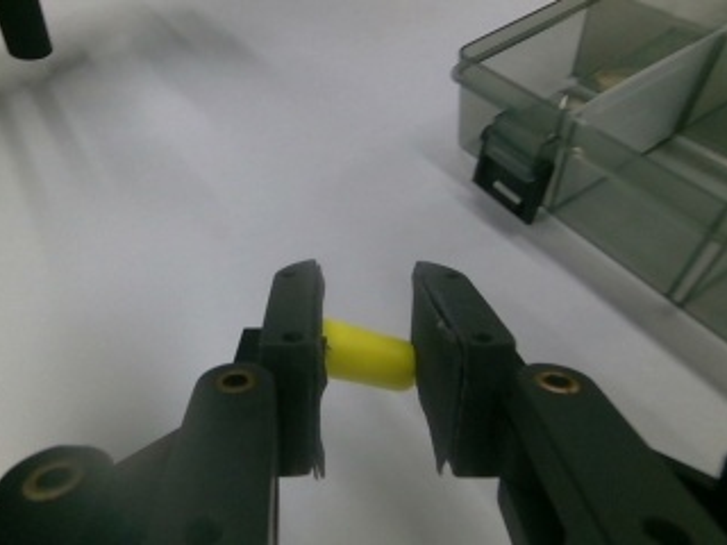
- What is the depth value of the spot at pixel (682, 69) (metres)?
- About 0.163 m.
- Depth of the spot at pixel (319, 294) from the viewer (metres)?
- About 0.090 m.
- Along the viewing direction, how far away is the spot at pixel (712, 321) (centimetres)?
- About 14.0 cm.
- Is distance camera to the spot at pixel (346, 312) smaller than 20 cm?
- Yes.
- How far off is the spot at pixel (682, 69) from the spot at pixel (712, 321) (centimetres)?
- About 8.0 cm.
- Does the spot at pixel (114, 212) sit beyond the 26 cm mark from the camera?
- No.
